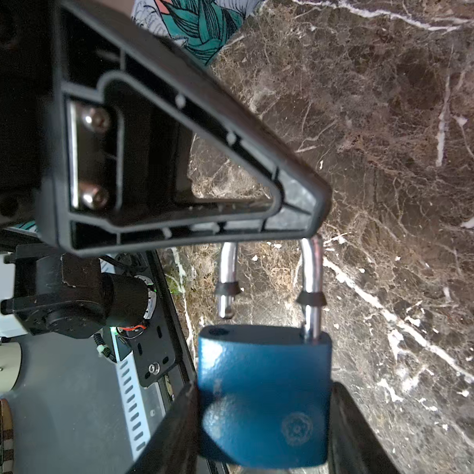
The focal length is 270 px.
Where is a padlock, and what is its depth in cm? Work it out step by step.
Location: (264, 367)
Edge pixels: (199, 352), (331, 352)
Size in the image = 331 - 199 = 132 px
True size ≈ 4.2 cm
Depth = focal length * true size / size in the image = 270 * 4.2 / 132 = 8.6 cm
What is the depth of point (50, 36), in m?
0.064
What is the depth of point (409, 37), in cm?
27.4
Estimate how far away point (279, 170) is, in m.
0.076
